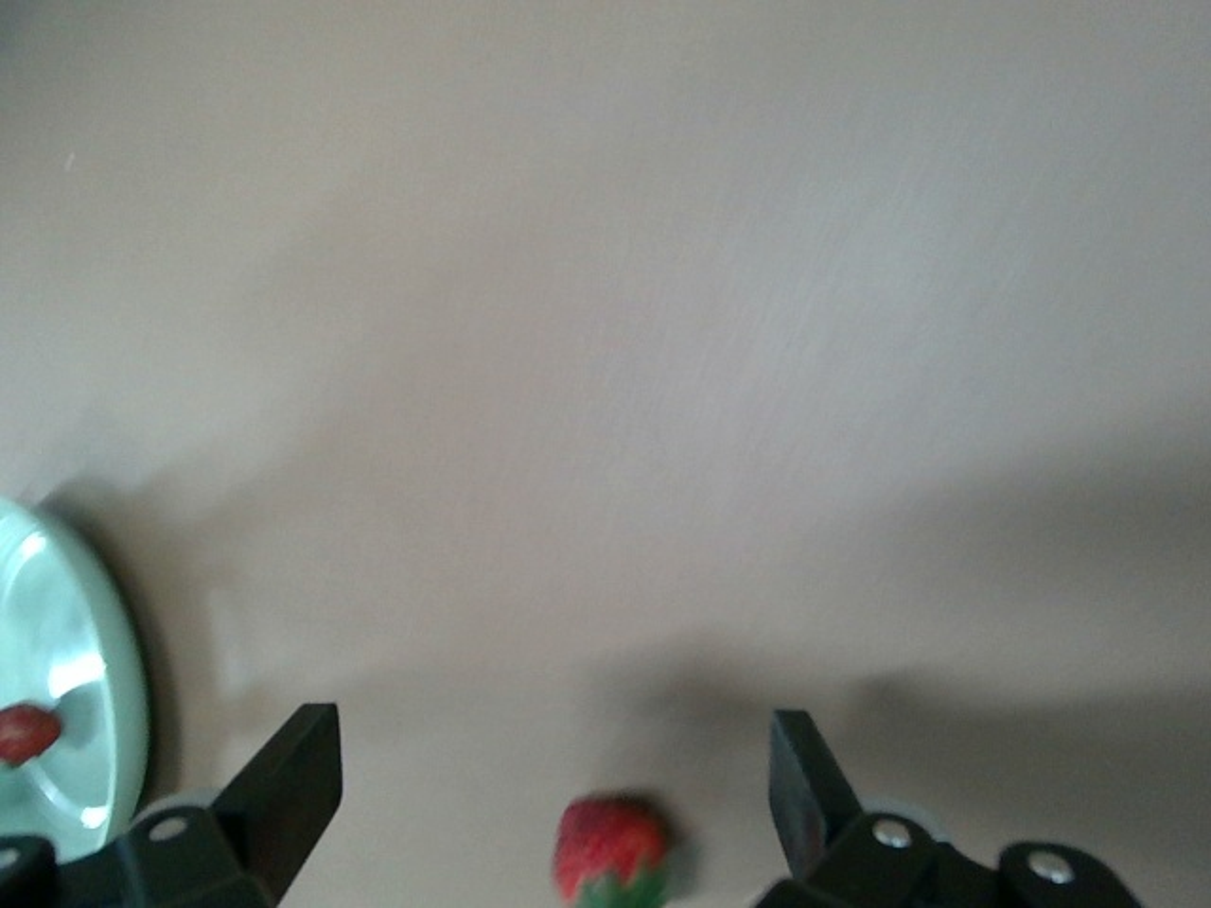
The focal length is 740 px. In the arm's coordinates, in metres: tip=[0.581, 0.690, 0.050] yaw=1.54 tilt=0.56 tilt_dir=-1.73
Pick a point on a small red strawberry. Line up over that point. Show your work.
Small red strawberry: pixel (31, 727)
Where the gripper would land: (674, 654)
Offset right in the picture ≈ -0.332 m
Offset up in the picture ≈ -0.078 m
Picture right, in the arm's axes = (cos(yaw), sin(yaw)) = (cos(1.54), sin(1.54)) = (0.031, 1.000)
Picture up, in the arm's axes = (-sin(yaw), cos(yaw)) = (-1.000, 0.031)
Move = offset right * picture right + offset up * picture up = -0.332 * (0.031, 1.000) + (-0.078) * (-1.000, 0.031) = (0.068, -0.334) m
New position = tip + move = (0.581, 0.690) + (0.068, -0.334) = (0.649, 0.356) m
Length of the move = sqrt(0.068^2 + (-0.334)^2) = 0.341 m
Lined up to begin with (within 0.02 m)? 0.341 >= 0.02, so no
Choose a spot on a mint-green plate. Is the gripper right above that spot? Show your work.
Mint-green plate: pixel (69, 651)
Where the gripper would land: (674, 654)
Offset right in the picture ≈ -0.327 m
Offset up in the picture ≈ -0.044 m
Picture right, in the arm's axes = (cos(yaw), sin(yaw)) = (cos(1.54), sin(1.54)) = (0.031, 1.000)
Picture up, in the arm's axes = (-sin(yaw), cos(yaw)) = (-1.000, 0.031)
Move = offset right * picture right + offset up * picture up = -0.327 * (0.031, 1.000) + (-0.044) * (-1.000, 0.031) = (0.034, -0.328) m
New position = tip + move = (0.581, 0.690) + (0.034, -0.328) = (0.615, 0.362) m
Length of the move = sqrt(0.034^2 + (-0.328)^2) = 0.330 m
Lined up (within 0.02 m)? 0.330 >= 0.02, so no
